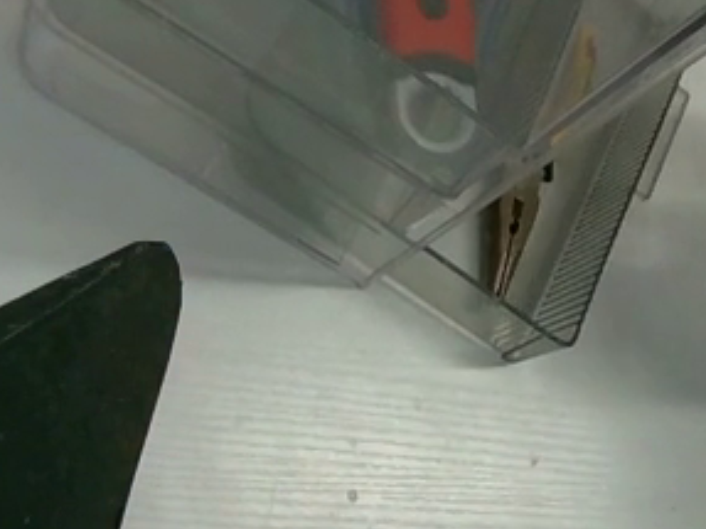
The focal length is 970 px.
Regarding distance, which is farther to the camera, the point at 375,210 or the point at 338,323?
the point at 338,323

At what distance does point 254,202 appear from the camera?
1.334 ft

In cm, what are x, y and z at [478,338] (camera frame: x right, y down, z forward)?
(5.8, 3.3, 44.0)

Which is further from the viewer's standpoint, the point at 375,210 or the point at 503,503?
the point at 503,503

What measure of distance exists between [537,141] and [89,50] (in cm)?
17.3

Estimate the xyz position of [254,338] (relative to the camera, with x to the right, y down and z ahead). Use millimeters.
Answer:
(-39, 29, 410)

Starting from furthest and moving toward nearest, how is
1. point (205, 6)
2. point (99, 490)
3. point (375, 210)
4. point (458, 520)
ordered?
1. point (458, 520)
2. point (375, 210)
3. point (205, 6)
4. point (99, 490)

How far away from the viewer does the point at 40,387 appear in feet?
0.379

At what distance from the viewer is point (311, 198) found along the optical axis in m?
0.384

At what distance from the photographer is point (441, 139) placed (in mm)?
324

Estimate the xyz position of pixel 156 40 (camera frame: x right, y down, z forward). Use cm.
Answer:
(-6.8, -7.9, 34.4)

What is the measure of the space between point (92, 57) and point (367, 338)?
0.160m

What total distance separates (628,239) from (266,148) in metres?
0.206

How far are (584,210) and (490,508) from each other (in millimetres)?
152

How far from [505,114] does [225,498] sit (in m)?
0.187

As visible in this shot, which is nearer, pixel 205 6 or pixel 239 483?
pixel 205 6

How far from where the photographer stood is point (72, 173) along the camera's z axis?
40.4cm

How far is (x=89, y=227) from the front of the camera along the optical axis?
15.79 inches

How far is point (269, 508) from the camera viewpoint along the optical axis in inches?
15.55

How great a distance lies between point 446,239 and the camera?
0.448 metres

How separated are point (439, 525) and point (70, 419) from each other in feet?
1.021

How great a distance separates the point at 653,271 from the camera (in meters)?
0.477

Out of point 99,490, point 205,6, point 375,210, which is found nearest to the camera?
point 99,490
